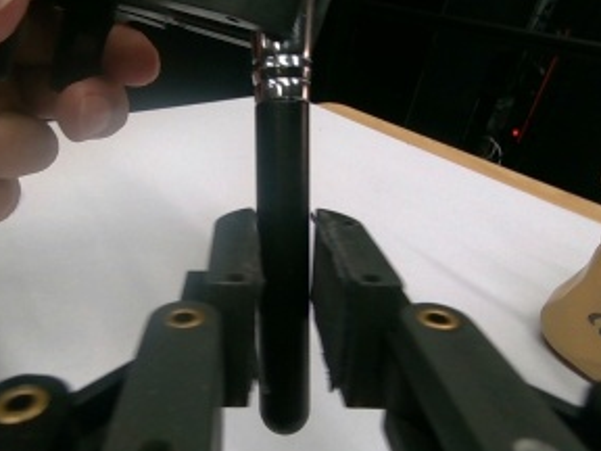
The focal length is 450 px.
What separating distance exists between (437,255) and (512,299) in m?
0.052

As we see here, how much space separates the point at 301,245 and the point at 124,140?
36.7 centimetres

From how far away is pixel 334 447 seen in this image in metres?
0.179

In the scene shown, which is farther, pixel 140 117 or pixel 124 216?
pixel 140 117

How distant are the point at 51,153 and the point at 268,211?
0.328 ft

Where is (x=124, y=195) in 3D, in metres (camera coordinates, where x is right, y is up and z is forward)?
(-0.132, 0.023, 0.325)

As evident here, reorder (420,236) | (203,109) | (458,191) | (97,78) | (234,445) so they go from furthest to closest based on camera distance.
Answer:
(203,109) > (458,191) > (420,236) > (234,445) > (97,78)

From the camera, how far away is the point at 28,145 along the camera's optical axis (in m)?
0.135

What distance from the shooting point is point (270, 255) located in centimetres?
9.1

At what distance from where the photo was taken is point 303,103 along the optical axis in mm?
90

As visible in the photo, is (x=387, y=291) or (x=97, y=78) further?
(x=97, y=78)

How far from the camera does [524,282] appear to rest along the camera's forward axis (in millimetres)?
302

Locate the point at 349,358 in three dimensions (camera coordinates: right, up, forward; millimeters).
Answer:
(8, -22, 78)

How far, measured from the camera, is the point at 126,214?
30.5 centimetres

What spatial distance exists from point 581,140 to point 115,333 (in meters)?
1.809

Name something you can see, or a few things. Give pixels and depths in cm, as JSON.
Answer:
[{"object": "black handle", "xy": [284, 191], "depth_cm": 8.9}]

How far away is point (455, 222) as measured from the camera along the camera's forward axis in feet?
1.185

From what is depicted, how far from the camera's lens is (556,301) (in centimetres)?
24.3
